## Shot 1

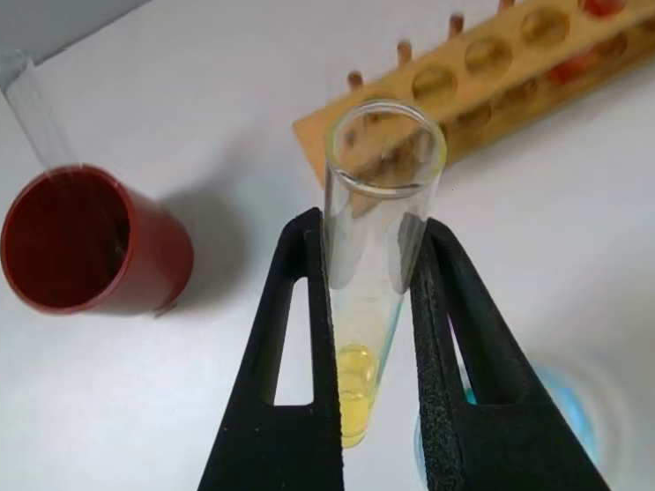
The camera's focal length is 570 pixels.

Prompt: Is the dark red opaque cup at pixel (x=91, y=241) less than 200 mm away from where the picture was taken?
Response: no

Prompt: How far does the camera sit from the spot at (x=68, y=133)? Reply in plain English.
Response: Its depth is about 422 mm.

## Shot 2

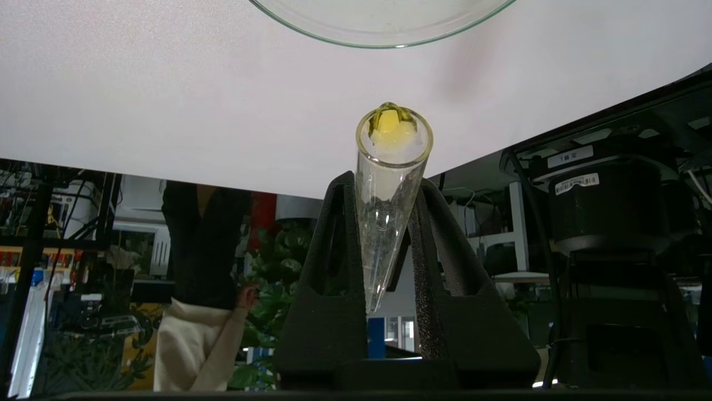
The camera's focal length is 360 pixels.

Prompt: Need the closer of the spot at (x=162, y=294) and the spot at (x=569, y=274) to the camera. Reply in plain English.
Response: Pretty sure it's the spot at (x=569, y=274).

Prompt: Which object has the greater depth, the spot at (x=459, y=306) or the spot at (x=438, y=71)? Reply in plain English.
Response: The spot at (x=438, y=71), by depth.

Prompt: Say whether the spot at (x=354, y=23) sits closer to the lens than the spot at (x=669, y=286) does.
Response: yes

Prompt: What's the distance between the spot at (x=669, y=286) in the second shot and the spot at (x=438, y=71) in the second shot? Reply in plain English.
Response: Roughly 252 mm in a straight line.

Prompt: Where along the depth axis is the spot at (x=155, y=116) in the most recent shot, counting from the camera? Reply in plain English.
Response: 270 mm, roughly.

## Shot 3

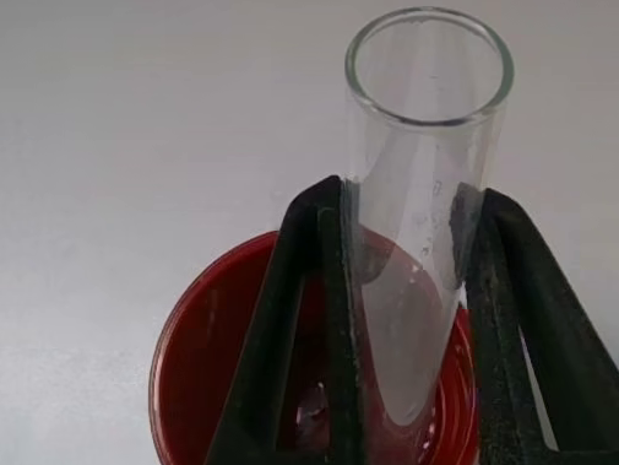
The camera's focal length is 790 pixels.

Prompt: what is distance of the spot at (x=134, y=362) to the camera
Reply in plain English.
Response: About 296 mm.

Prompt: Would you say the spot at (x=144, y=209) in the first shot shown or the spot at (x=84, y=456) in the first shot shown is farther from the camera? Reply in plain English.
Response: Farther: the spot at (x=84, y=456) in the first shot shown

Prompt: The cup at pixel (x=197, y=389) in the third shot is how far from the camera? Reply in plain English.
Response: Maybe 216 mm.

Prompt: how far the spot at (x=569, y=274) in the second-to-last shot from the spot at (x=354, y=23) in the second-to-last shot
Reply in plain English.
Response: About 298 mm, straight-line.

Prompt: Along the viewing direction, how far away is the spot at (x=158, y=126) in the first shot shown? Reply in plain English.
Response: Approximately 408 mm.

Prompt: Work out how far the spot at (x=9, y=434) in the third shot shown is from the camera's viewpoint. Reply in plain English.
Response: About 294 mm.

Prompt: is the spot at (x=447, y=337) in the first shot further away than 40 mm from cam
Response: yes

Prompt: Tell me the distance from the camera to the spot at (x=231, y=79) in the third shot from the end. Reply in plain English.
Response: I'd say 403 mm.

